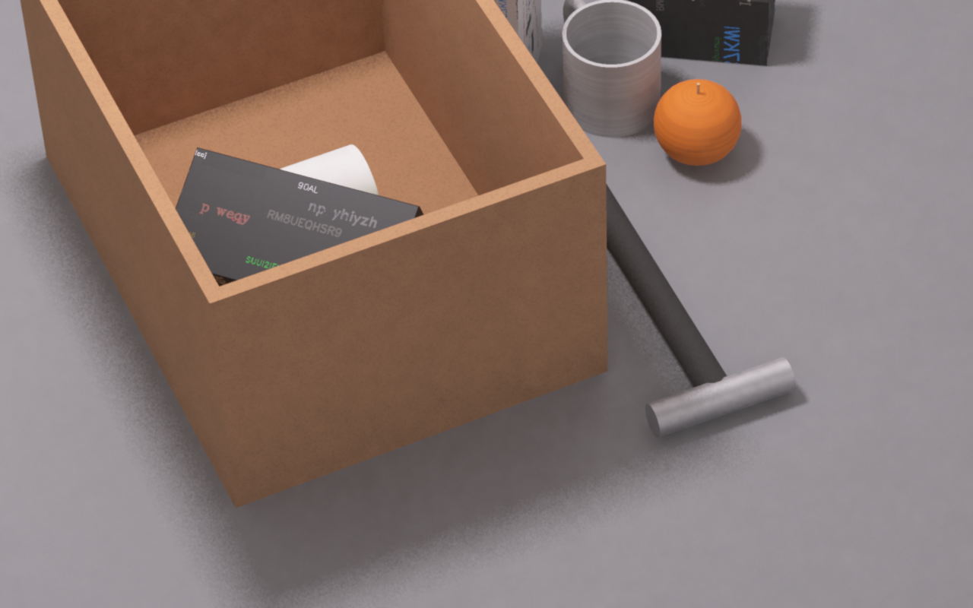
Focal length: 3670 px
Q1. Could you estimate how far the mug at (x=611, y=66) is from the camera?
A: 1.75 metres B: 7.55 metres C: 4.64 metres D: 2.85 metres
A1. D

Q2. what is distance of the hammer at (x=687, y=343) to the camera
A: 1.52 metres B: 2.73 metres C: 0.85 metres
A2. B

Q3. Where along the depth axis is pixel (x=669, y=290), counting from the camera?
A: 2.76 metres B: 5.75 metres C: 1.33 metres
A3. A

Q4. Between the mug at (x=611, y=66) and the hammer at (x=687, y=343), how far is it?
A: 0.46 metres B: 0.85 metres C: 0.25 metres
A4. C

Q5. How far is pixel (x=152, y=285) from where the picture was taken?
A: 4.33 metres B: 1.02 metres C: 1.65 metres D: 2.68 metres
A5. D

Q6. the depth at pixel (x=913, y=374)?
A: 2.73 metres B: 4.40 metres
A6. A

